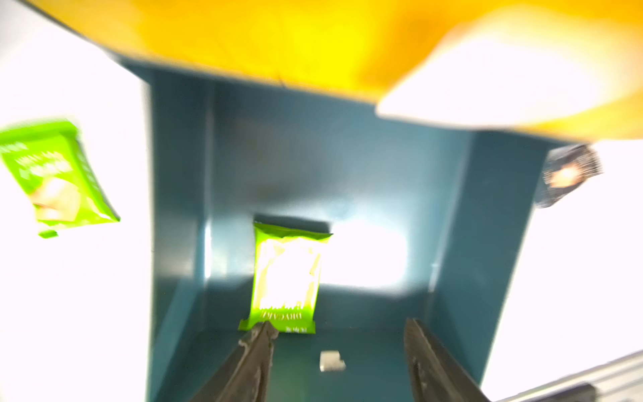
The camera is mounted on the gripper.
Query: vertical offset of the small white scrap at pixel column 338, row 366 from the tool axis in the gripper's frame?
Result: 0.077 m down
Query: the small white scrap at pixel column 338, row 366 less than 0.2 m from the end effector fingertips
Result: yes
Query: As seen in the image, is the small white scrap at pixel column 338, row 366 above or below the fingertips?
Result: below
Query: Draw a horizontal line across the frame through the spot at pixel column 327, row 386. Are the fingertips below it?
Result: no
